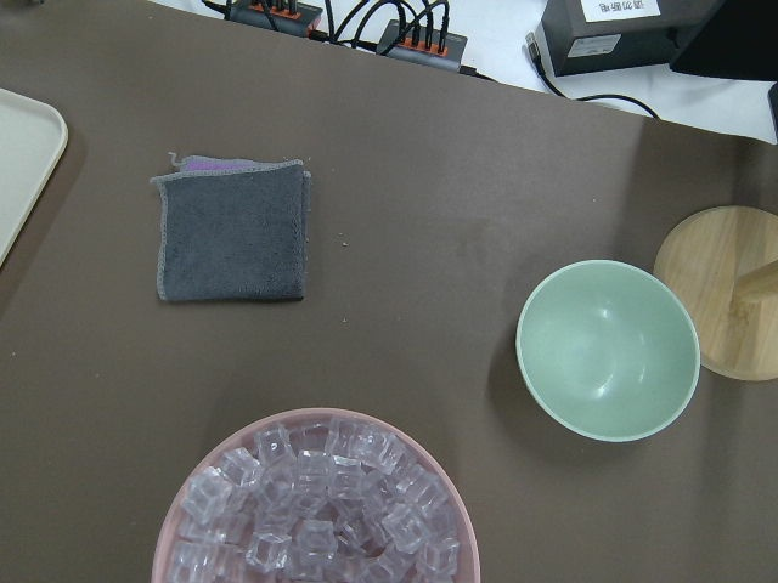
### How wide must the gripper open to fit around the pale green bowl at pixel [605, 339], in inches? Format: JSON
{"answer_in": 5.3}

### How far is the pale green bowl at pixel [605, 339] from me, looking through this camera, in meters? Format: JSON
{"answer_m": 0.460}

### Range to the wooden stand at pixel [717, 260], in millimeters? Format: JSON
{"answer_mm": 477}

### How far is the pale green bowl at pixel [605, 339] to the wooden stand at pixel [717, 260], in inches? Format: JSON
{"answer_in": 4.8}

